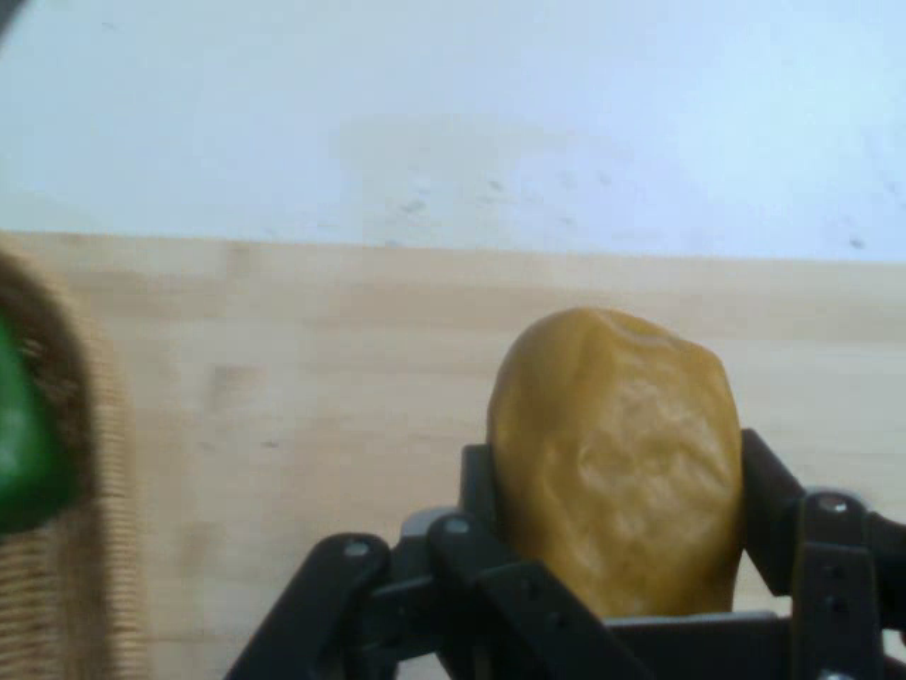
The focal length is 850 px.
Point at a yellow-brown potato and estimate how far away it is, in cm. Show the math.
Position in the image: (615, 462)
Edges: (495, 466), (740, 458)
Size in pixels = √((740 - 495)² + (466 - 458)²) = 245 px
Actual size ≈ 4.5 cm
Depth = focal length · actual size / size in pixels = 850 · 4.5 / 245 = 15.6 cm
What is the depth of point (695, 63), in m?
0.517
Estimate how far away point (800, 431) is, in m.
0.400
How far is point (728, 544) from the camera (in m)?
0.152
